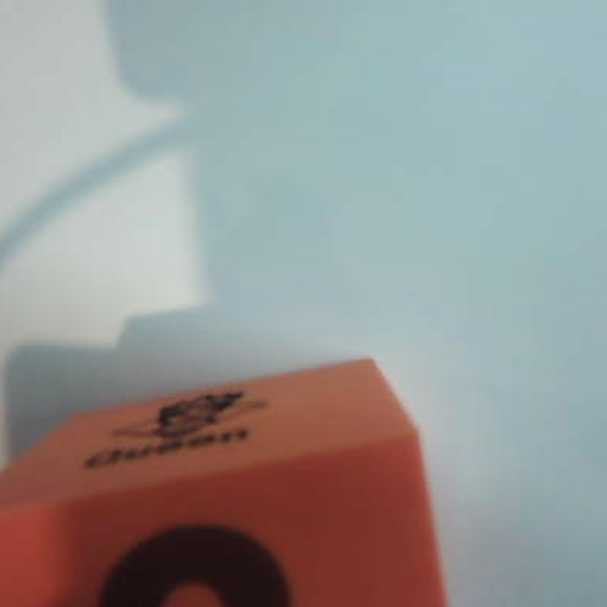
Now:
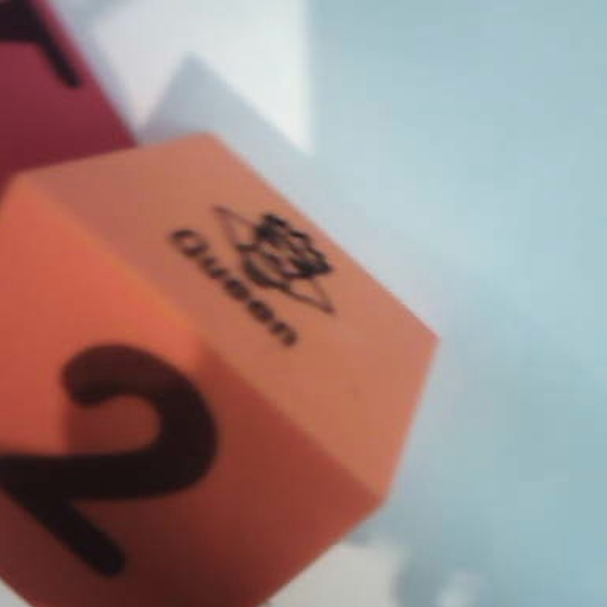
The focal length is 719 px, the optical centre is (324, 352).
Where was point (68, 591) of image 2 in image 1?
out of view
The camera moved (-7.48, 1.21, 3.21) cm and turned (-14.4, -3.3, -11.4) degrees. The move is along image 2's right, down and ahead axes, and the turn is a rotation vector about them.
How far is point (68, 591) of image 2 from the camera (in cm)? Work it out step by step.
Match in image 1: out of view, so can't triangulate
Estimated depth: about 9.1 cm
